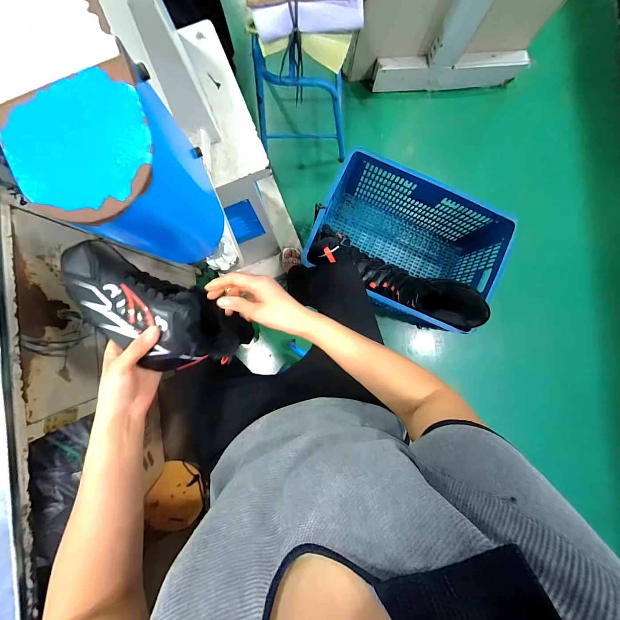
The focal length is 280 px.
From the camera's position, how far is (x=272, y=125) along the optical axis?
1.19m

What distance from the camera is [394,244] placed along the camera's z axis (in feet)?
3.76

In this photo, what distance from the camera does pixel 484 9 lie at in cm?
84.2

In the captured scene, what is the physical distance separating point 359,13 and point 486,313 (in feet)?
2.67

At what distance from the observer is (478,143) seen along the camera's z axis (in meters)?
1.30

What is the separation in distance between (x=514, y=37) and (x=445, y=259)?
791 millimetres

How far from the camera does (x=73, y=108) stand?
181 millimetres

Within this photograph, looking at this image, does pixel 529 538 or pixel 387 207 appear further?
pixel 387 207

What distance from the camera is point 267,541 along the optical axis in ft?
0.74

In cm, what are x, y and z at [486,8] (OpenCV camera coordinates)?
(53.2, -91.0, 83.8)

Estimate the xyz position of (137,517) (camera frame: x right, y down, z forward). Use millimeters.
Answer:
(-201, 242, 324)

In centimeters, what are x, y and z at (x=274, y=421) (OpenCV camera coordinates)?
(-5.6, 17.6, 43.8)

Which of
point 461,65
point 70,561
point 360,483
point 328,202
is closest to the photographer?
point 360,483

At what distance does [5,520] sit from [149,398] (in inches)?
9.35

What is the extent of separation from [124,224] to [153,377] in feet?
0.71

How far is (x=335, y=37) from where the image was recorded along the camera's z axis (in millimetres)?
659

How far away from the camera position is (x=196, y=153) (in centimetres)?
29.4

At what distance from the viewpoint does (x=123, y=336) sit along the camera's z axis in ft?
1.14

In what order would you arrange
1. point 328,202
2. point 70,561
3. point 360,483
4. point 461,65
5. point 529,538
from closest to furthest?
point 529,538, point 360,483, point 70,561, point 328,202, point 461,65

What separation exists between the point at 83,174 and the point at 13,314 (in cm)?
33.9

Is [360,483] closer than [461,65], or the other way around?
[360,483]

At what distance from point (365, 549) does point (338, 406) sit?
0.813 ft

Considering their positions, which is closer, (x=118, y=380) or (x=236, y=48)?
(x=118, y=380)
